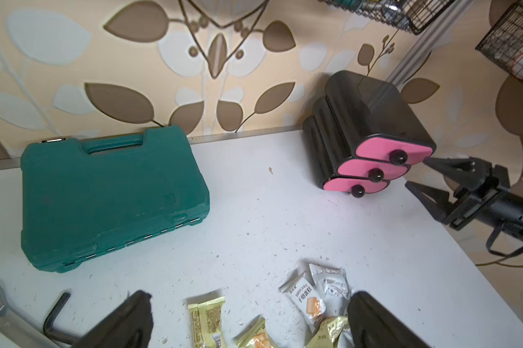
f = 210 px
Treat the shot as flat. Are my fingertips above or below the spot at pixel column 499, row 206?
Below
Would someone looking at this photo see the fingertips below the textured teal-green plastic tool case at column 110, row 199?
Yes
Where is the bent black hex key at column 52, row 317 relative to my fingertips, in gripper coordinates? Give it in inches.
9.9 inches left; 6.7 inches down; 3.9 inches forward
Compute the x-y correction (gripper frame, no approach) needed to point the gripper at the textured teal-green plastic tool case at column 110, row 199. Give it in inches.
8.2 inches left; 2.7 inches down
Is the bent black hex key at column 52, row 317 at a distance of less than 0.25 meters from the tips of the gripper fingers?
No
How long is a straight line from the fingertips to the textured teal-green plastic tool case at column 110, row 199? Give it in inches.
11.8 inches
